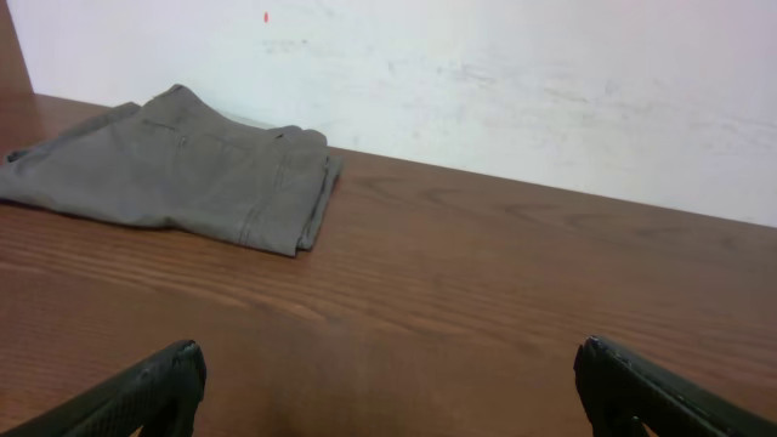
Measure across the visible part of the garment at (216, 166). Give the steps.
Physical size ≈ 30.8 cm
Opposite edges: (56, 137), (332, 188)
Size in pixels = √((332 - 56)² + (188 - 137)²) = 281 px
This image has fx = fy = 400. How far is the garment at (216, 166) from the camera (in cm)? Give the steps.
Distance from the camera = focal length × physical size / size in pixels = 400 × 30.8 / 281 = 43.8 cm
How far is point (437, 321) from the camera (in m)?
0.34
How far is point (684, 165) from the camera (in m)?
0.59
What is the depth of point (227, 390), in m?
0.26
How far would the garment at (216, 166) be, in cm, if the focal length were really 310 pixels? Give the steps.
Distance from the camera = focal length × physical size / size in pixels = 310 × 30.8 / 281 = 34.0 cm
